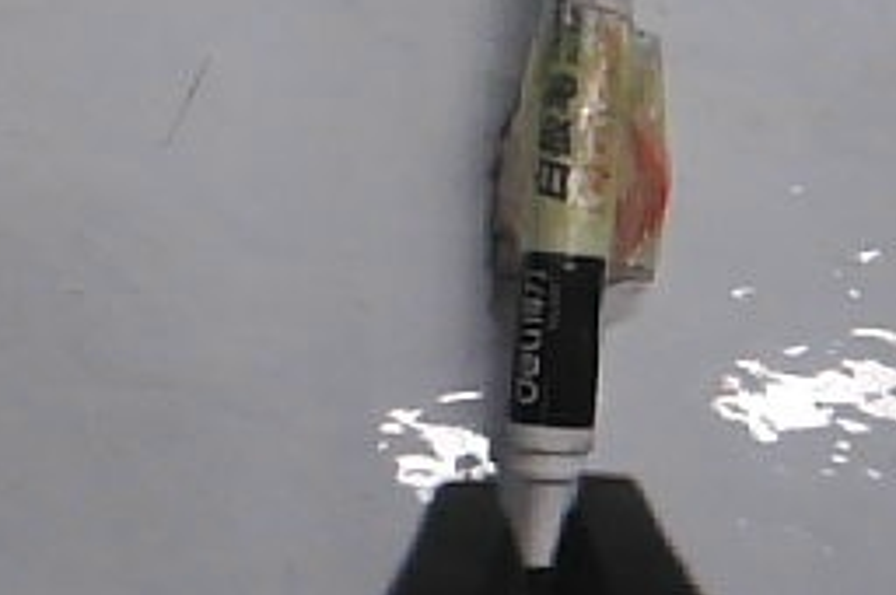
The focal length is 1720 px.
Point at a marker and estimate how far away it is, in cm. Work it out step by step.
Pixel: (575, 85)
Edges: (528, 189), (616, 194)
Span in pixels = sqrt((616 - 528)**2 + (194 - 189)**2) = 88 px
Physical span ~ 1.4 cm
Depth = focal length * physical span / span in pixels = 1720 * 1.4 / 88 = 27.4 cm
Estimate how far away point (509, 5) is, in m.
0.311
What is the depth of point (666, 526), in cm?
30.2
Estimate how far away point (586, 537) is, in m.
0.101
